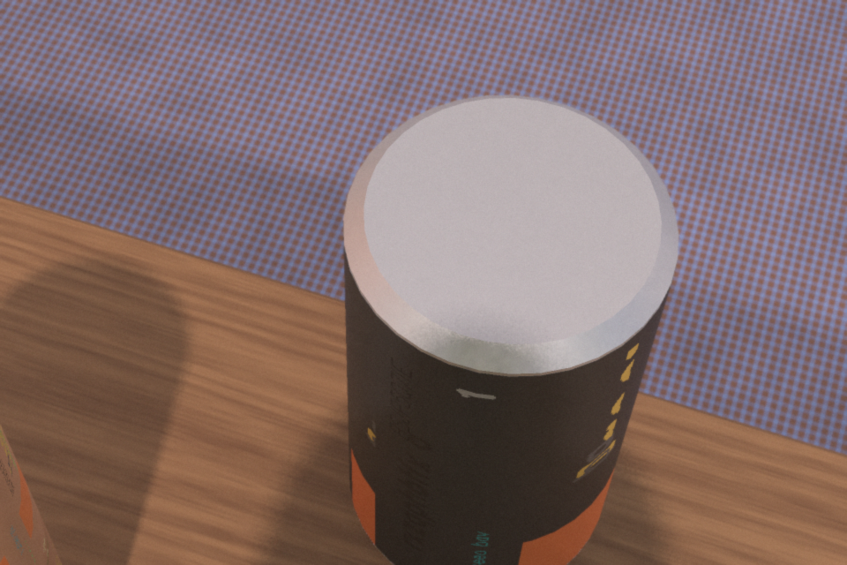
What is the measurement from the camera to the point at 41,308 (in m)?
0.43

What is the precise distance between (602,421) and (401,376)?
0.147ft

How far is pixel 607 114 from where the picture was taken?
1565mm

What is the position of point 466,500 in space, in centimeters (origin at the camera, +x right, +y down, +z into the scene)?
(0.9, 4.7, 33.9)

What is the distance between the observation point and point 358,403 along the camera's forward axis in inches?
13.41

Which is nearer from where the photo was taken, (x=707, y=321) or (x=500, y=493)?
(x=500, y=493)

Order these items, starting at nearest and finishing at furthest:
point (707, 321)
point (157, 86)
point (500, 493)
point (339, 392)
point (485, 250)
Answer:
1. point (485, 250)
2. point (500, 493)
3. point (339, 392)
4. point (707, 321)
5. point (157, 86)

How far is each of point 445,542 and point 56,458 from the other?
112 millimetres

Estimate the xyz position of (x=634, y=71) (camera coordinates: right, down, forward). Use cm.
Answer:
(21.5, -21.5, 159.5)

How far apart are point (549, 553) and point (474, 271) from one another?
0.338 ft

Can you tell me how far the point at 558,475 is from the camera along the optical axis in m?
0.33

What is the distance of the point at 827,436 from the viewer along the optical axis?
1380mm

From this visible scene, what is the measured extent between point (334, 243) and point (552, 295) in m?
1.19

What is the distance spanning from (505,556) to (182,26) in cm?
131.5

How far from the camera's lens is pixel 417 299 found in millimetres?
293

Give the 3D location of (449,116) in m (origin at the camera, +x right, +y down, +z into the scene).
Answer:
(0.005, -0.033, 0.316)

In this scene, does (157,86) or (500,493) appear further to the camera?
(157,86)

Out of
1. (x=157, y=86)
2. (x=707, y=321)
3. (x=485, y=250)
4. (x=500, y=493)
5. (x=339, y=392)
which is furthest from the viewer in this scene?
(x=157, y=86)

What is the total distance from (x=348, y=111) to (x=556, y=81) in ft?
0.70

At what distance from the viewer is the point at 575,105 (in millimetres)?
1570

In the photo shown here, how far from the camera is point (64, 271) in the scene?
438 mm

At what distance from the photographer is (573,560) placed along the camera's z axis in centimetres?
39.6
